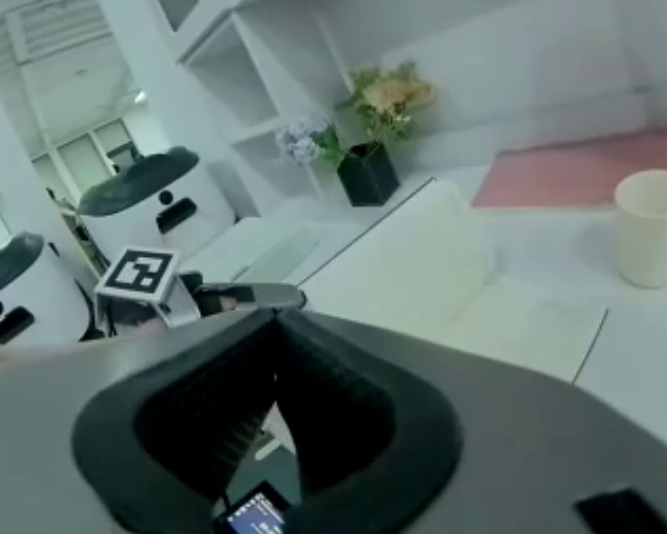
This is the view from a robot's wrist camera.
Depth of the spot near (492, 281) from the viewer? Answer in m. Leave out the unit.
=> 0.394
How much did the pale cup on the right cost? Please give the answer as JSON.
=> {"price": null, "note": "The photo can't show what the cup cost."}
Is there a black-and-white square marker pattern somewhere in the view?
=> Yes, there is a black-and-white square marker on the left side.
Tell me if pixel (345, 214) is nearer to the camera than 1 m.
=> Yes.
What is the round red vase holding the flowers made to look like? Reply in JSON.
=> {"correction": "The container holding the flowers is not round and red; it is dark and angular, like a black box-shaped pot."}
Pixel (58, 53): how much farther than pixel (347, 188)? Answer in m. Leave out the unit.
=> 1.163
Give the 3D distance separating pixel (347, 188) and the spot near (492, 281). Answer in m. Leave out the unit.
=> 0.402
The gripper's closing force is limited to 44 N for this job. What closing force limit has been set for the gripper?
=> 44 N
